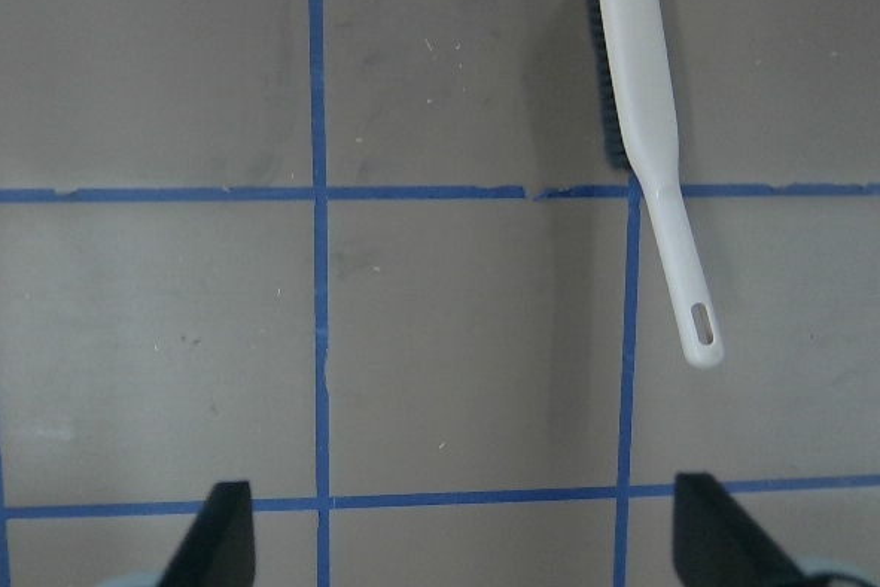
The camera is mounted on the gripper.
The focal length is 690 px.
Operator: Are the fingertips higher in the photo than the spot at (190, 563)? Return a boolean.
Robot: True.
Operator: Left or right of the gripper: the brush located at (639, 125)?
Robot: To line up with the brush located at (639, 125), the gripper must shift right.
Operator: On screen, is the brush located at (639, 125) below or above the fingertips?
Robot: In the photo, the brush located at (639, 125) is above the fingertips.
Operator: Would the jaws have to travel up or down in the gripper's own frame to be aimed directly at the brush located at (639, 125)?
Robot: To aim directly at the brush located at (639, 125), the end effector must shift, in its own frame, up.
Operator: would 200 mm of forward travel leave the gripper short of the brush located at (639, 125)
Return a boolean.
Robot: true
